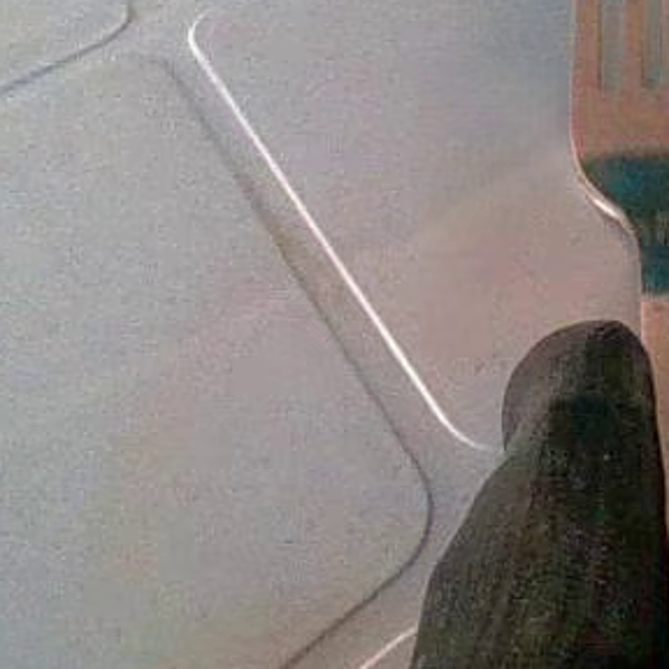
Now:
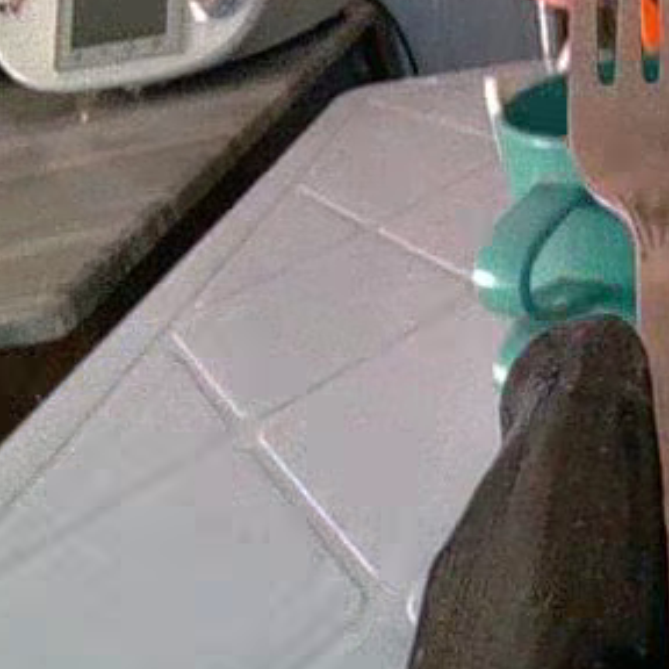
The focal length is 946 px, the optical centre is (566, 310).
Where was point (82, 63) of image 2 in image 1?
out of view
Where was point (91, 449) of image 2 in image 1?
out of view
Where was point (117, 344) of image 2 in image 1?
out of view
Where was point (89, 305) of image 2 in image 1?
out of view
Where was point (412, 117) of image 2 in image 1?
out of view
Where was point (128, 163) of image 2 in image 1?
out of view
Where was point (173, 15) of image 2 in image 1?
out of view
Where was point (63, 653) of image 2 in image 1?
out of view
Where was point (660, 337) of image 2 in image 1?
moved
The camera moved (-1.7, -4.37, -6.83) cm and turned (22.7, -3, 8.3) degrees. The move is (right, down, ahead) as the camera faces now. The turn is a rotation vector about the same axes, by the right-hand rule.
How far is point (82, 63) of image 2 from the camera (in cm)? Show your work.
In image 1: out of view, so can't triangulate
Depth by eye: about 77.2 cm
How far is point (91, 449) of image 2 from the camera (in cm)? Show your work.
In image 1: out of view, so can't triangulate
Depth by eye: about 31.2 cm
